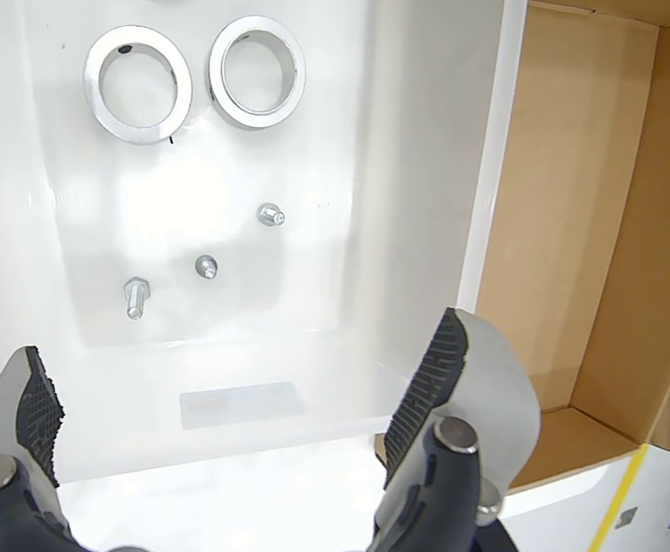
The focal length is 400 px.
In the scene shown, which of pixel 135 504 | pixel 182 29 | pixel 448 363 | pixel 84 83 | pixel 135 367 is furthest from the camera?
pixel 135 504

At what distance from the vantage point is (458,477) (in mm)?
77

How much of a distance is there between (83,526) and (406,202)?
1.013ft

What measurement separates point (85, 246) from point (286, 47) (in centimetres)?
14.6

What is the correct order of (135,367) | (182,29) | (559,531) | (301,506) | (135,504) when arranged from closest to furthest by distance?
(182,29) → (135,367) → (135,504) → (301,506) → (559,531)

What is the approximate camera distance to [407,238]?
8.81 inches

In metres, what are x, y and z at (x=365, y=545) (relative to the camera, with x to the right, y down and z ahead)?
(0.029, 0.251, 0.346)

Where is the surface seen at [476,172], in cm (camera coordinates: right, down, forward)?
(5.3, -4.0, 17.2)

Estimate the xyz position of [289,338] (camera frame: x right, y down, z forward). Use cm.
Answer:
(-3.4, 4.3, 26.0)

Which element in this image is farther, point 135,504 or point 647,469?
point 647,469

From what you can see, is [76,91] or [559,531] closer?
[76,91]

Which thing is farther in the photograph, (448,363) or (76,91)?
(76,91)

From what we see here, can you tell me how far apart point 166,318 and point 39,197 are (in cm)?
9.4

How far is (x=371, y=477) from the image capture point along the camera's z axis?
1.063ft

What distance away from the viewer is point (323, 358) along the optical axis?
0.27 meters

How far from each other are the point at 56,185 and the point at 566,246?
35.3cm

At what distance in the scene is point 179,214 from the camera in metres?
0.21

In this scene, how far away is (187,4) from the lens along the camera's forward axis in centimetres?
19.1

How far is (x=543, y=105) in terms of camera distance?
0.971 feet

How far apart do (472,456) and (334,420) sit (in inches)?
4.32

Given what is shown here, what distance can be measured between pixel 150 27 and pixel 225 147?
65 mm

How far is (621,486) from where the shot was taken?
198.1 cm

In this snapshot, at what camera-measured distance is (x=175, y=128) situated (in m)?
0.19
